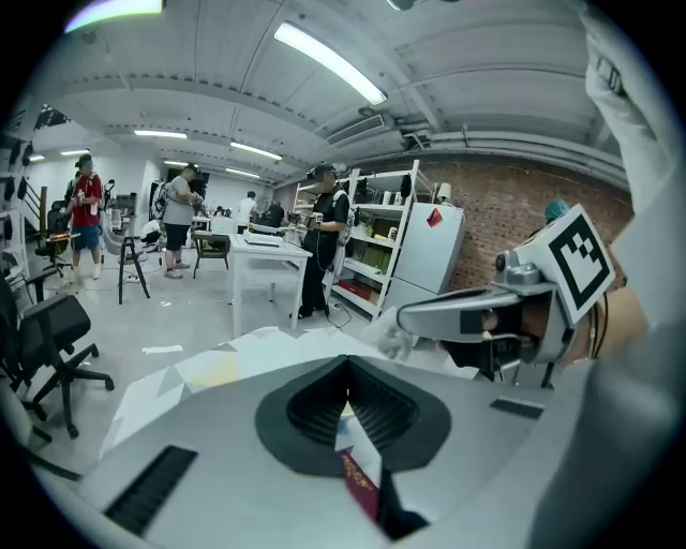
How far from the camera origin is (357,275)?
2.841 meters

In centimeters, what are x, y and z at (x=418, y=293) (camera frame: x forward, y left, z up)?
(158.6, -78.8, -18.6)

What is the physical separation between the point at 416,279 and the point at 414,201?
34.79 inches

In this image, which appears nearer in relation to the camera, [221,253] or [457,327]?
[457,327]

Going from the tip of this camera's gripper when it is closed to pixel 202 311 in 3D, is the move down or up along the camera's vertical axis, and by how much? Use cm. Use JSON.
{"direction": "down", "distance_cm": 31.8}

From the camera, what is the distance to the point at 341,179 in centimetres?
240.1

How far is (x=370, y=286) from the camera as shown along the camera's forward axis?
8.380 feet

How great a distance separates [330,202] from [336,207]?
3.54 inches

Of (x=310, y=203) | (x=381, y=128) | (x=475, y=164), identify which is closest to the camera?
(x=475, y=164)

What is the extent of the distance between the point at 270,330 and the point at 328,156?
4426mm

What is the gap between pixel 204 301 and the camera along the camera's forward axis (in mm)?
1494

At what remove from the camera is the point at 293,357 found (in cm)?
31.9

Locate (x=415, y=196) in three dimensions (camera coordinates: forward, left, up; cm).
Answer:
(162.2, -81.4, 88.5)

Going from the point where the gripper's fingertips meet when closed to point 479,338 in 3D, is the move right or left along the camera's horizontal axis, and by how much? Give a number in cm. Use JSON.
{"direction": "right", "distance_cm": 9.7}

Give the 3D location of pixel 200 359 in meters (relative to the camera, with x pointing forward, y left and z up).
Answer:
(0.231, 0.273, -0.163)

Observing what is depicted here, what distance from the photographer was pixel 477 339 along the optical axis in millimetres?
99

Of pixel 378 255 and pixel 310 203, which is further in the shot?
pixel 310 203

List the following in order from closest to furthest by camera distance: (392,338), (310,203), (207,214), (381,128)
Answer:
1. (392,338)
2. (381,128)
3. (310,203)
4. (207,214)

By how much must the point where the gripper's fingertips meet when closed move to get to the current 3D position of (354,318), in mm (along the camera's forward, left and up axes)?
(1945, -142, -514)

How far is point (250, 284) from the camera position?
7.368 ft

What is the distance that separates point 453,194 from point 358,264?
162.2cm

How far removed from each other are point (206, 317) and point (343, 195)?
1.773 m

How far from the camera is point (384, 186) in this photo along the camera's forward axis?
211.6 centimetres

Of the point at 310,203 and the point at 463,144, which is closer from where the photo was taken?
the point at 463,144

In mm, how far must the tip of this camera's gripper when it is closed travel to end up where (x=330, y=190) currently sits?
1597

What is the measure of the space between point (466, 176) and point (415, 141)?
0.909 m

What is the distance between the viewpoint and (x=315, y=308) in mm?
1973
